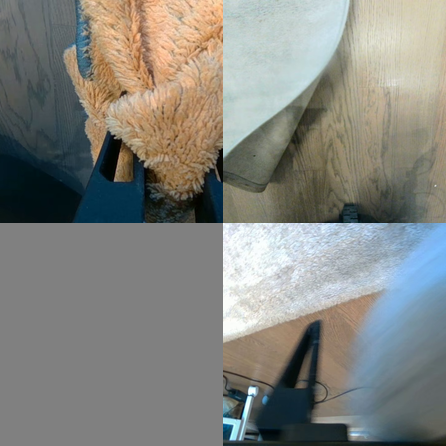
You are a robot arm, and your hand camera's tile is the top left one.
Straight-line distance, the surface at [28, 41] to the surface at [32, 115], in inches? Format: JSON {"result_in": 4.6}
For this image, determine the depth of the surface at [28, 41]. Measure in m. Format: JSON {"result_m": 0.420}
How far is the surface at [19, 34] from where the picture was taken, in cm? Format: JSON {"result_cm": 41.8}
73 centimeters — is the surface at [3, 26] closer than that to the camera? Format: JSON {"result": true}
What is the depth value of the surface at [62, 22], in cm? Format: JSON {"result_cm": 39.8}
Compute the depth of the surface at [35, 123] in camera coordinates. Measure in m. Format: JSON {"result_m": 0.474}
